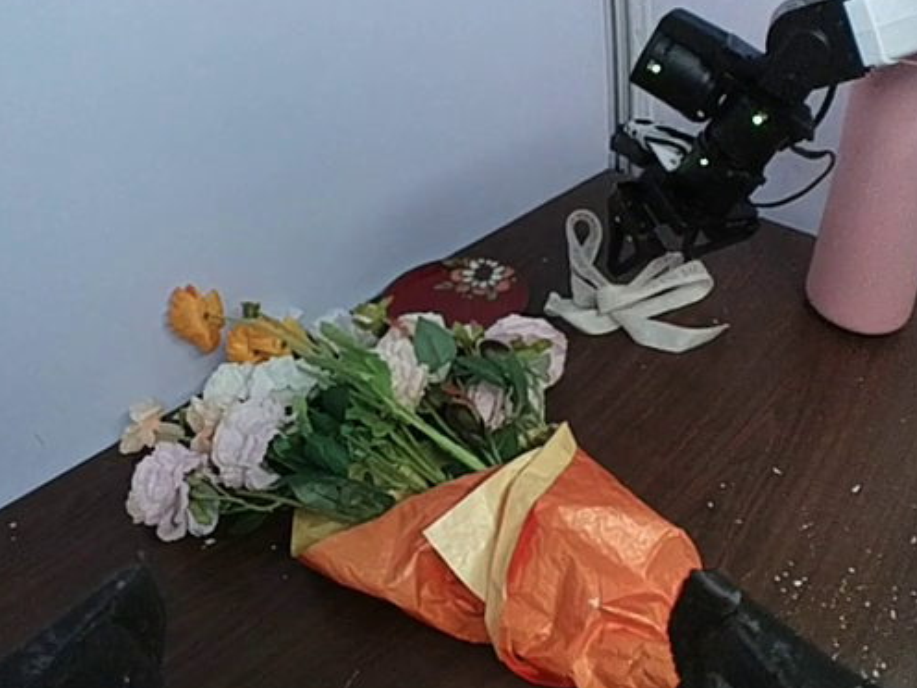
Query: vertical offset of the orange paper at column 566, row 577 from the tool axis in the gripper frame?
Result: 7.5 in down
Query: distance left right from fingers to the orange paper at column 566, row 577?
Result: 3.3 in right
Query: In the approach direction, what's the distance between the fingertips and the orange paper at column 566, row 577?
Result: 6.3 in
